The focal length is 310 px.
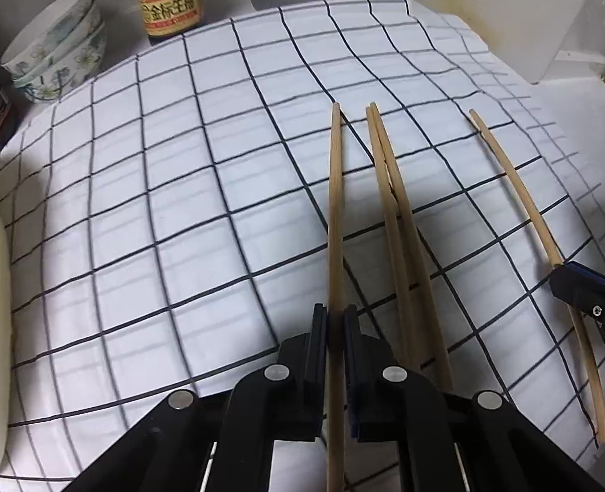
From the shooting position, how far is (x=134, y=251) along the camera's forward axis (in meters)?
0.163

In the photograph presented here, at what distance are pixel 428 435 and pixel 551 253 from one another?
0.159 metres

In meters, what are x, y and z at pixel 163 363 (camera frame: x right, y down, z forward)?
(-0.072, 0.060, 0.138)

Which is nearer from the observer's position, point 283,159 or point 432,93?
point 283,159

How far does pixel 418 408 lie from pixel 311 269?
0.102 m

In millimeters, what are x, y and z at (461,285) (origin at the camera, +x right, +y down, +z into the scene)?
(86, 23, 152)

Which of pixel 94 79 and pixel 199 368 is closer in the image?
pixel 199 368

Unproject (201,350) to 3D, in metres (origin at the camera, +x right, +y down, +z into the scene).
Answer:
(-0.051, 0.051, 0.141)

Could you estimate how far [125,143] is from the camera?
19.7 cm

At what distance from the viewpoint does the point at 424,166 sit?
18.5 centimetres

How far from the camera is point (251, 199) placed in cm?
17.5

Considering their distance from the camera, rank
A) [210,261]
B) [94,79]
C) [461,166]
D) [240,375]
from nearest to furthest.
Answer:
[240,375]
[210,261]
[461,166]
[94,79]

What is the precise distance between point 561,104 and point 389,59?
0.217 m

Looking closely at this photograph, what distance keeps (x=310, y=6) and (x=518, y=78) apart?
0.241m

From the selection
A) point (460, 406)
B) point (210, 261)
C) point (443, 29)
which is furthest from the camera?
point (443, 29)

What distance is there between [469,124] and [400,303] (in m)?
0.156

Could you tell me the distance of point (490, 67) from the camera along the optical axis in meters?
0.246

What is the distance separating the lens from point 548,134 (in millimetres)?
205

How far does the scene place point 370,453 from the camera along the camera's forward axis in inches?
4.70

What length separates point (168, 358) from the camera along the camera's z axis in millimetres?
139

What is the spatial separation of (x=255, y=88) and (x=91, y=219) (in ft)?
0.504

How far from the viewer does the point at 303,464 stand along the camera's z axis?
0.118m

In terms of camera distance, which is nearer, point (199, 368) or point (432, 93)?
point (199, 368)
